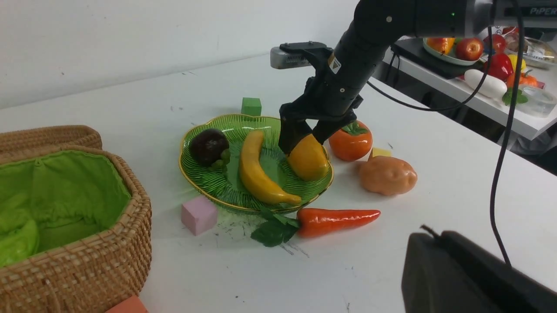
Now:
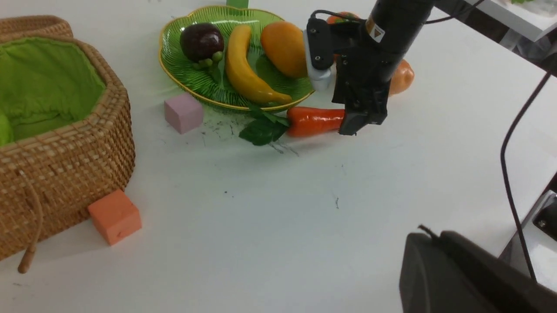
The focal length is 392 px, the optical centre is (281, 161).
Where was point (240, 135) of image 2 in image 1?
[252, 236]
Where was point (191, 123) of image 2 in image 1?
[206, 225]
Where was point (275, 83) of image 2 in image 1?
[285, 184]
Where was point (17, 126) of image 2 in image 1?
[43, 230]
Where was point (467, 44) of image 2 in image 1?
[466, 144]
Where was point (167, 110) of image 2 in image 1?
[183, 213]
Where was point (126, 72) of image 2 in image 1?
[147, 175]
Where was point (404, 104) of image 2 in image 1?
[409, 204]
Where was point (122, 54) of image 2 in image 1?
[144, 158]
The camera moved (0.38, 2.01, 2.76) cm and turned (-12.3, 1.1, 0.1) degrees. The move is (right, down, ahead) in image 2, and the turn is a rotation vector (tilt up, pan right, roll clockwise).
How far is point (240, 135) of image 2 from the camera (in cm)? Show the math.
Same point in image 1: (252, 236)
Lens distortion: small
With the camera's turn undone = (252, 236) rotated by (12.3, -1.1, -0.1) degrees = (245, 151)
Parallax in y = 151 - 135 = 16 px
Pixels from centre = 151 - 161 = -10 px
Depth = (focal length * move down - pixels from centre * move ahead) / parallax = (392 * 2.01 - (-10) * 2.76) / 16 = (787.92 - (-27.6)) / 16 = 815.52 / 16 = 51.0 cm
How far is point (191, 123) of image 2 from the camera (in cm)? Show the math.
Same point in image 1: (206, 225)
Lens distortion: small
With the camera's turn undone = (206, 225) rotated by (12.3, -1.1, -0.1) degrees = (199, 140)
Parallax in y = 140 - 123 = 17 px
Pixels from centre = 140 - 161 = -21 px
Depth = (focal length * move down - pixels from centre * move ahead) / parallax = (392 * 2.01 - (-21) * 2.76) / 17 = (787.92 - (-57.96)) / 17 = 845.88 / 17 = 49.8 cm
